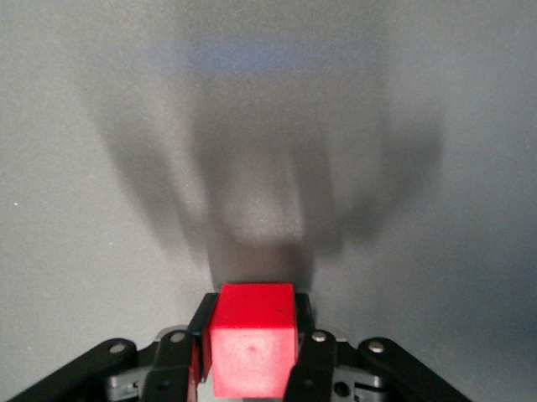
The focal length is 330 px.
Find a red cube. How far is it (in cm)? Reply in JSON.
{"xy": [254, 335], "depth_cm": 12.1}
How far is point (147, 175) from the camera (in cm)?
13.8
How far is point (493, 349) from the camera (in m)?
0.18
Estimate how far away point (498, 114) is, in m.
0.13
